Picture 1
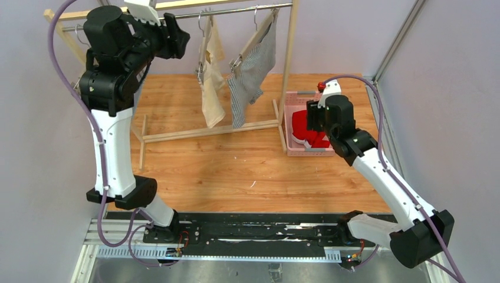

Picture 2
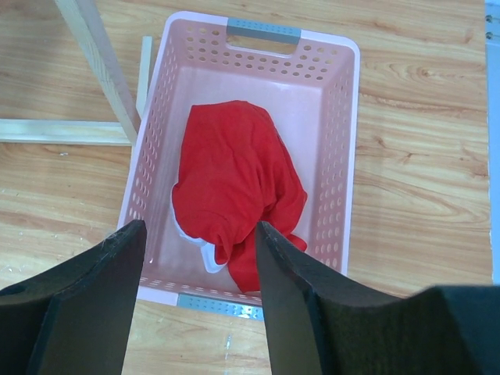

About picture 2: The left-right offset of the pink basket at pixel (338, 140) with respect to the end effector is 13.8 cm right.
